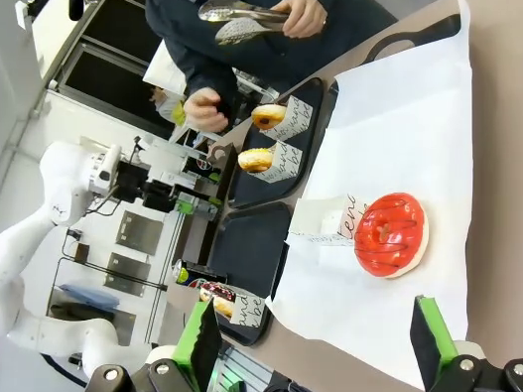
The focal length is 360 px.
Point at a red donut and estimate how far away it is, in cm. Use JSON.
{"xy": [393, 230], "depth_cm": 36.2}
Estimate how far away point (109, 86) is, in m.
3.76
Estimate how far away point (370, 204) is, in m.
0.43
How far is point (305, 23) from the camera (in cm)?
52.3
